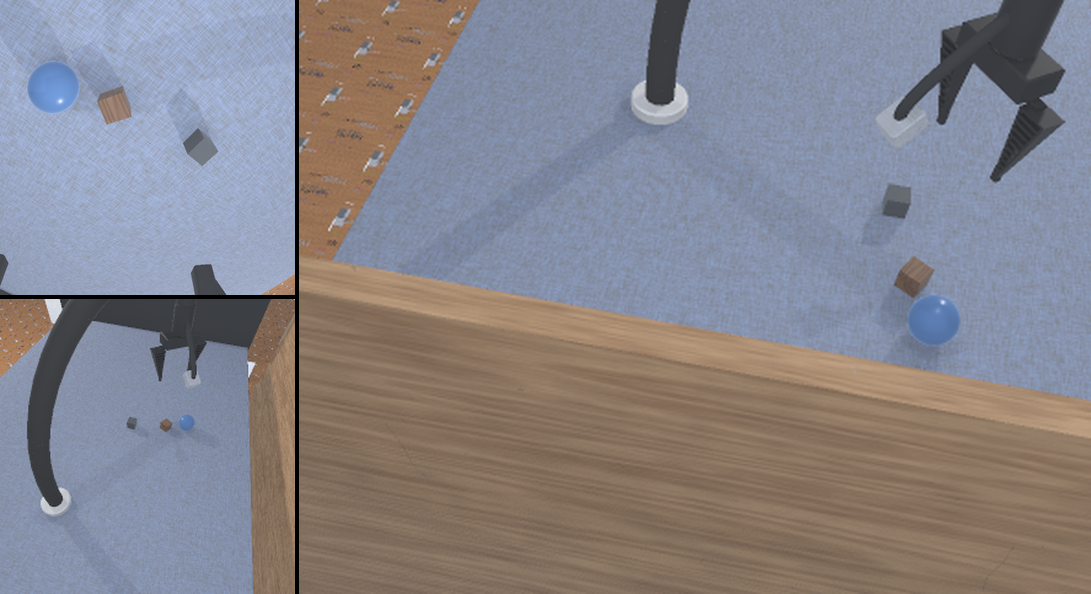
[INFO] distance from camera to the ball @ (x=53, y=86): 0.242 metres
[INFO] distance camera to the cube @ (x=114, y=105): 0.290 metres
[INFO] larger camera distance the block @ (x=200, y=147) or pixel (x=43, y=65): the block @ (x=200, y=147)
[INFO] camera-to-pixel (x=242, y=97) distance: 0.331 metres
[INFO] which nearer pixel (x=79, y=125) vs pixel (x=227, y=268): pixel (x=79, y=125)
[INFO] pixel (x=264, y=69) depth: 0.311 metres
